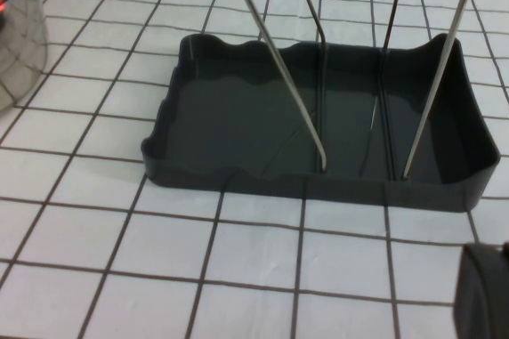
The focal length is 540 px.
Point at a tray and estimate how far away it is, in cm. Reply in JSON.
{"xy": [230, 133], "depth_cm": 35.3}
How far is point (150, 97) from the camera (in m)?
0.383
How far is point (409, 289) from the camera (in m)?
0.271
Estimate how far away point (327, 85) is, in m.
0.396
